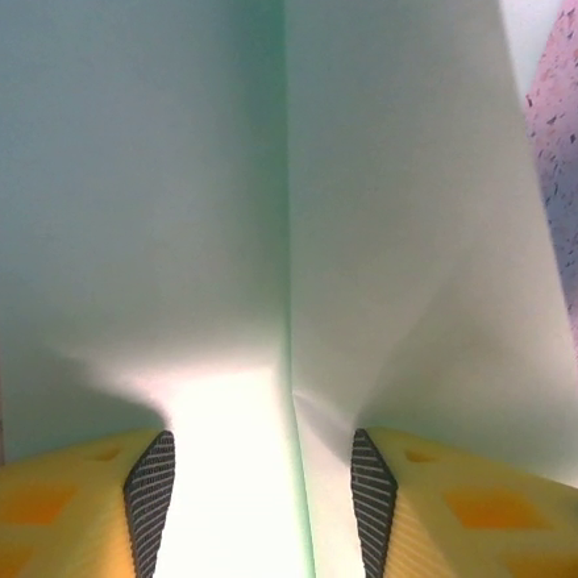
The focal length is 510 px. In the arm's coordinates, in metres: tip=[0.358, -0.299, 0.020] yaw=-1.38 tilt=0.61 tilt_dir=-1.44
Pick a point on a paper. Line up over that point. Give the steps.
Paper: at (177, 196)
Going straight down, the gripper lands at: (235, 422)
Gap right in the image ≈ -0.008 m
Gap up in the image ≈ 0.047 m
Image right, in the arm's axes = (cos(yaw), sin(yaw)) = (cos(-1.38), sin(-1.38)) = (0.190, -0.982)
Image up, in the arm's axes = (-sin(yaw), cos(yaw)) = (0.982, 0.190)
Move = gap right × image right + gap up × image up = -0.008 × (0.190, -0.982) + 0.047 × (0.982, 0.190) = (0.045, 0.017) m
Goal = tip + move = (0.358, -0.299) + (0.045, 0.017) = (0.403, -0.282) m
Length of the move = √(0.045² + 0.017²) = 0.048 m
Already lined up (within 0.02 m)? 0.048 ≥ 0.02, so no
